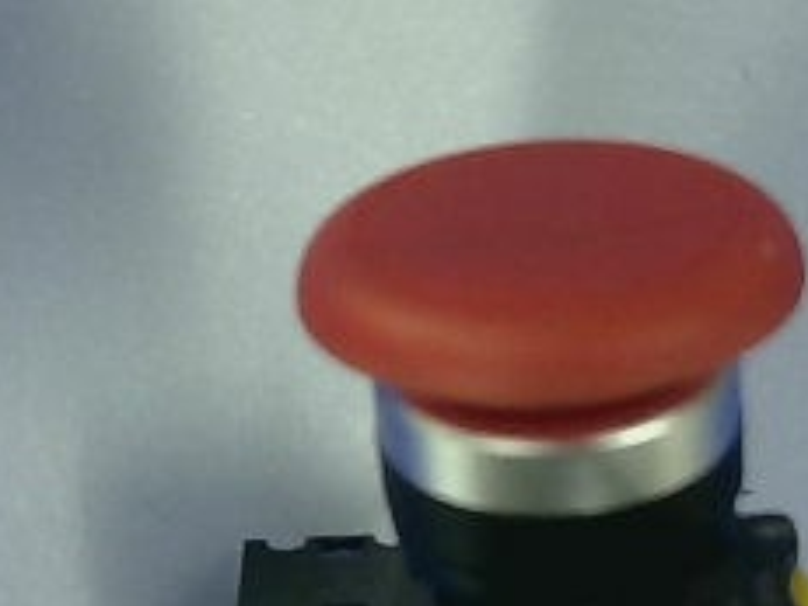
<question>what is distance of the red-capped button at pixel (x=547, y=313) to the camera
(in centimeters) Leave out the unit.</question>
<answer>13.5</answer>
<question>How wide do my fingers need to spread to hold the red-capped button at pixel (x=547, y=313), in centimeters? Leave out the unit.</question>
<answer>4.5</answer>
